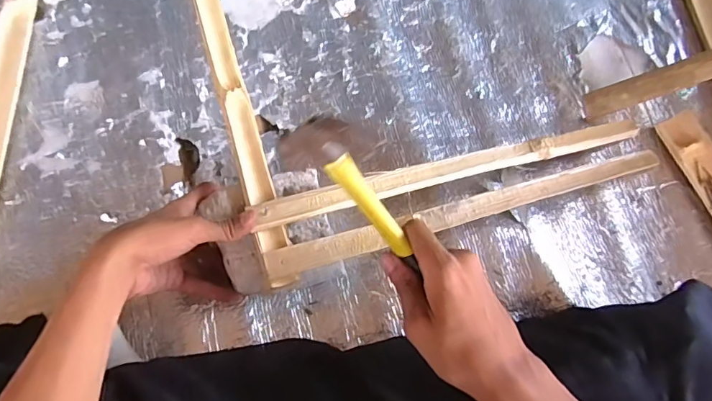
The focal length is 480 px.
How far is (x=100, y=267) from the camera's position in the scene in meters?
0.384

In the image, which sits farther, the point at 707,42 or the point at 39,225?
the point at 707,42

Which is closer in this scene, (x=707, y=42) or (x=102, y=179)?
(x=102, y=179)

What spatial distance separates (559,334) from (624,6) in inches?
21.50

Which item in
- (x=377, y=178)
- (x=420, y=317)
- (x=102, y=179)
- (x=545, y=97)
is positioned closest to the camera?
(x=420, y=317)

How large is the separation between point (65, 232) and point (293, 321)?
27.4cm

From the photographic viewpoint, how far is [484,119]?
647 millimetres

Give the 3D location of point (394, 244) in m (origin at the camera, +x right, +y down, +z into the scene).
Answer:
(0.031, 0.035, 0.390)

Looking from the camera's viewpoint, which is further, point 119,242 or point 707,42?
point 707,42

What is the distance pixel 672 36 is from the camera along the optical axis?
27.41 inches

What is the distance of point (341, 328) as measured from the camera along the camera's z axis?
543mm

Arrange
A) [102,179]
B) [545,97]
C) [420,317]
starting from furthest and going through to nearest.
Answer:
[545,97] → [102,179] → [420,317]

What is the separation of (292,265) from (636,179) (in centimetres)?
46.3

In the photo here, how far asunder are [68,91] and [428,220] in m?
0.476

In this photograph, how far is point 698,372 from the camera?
0.398 m

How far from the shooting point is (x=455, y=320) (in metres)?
0.357

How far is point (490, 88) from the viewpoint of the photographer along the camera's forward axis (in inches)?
26.16

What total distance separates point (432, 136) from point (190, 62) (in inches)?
13.18

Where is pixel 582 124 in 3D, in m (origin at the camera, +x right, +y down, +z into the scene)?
(0.307, -0.103, 0.654)

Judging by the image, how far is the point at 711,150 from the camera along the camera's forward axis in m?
0.619

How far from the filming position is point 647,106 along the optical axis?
2.166 feet

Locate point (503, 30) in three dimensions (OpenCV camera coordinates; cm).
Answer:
(21.1, -24.3, 69.1)

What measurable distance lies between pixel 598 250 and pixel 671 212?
11.7cm
